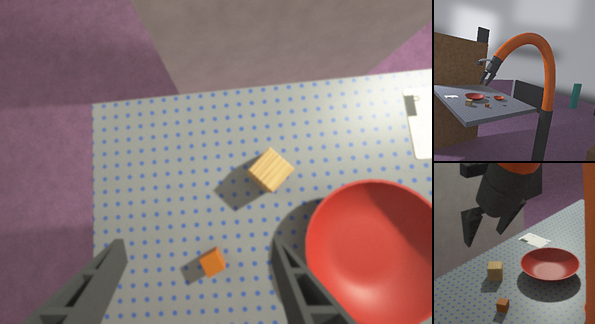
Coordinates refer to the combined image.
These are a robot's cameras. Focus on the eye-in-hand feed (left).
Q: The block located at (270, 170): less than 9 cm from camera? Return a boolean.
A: false
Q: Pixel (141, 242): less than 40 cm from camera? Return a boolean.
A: true
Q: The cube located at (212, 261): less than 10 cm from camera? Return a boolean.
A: false
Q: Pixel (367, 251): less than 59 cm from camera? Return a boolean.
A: true
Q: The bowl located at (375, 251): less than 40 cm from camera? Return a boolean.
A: true
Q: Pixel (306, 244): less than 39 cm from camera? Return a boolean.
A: true
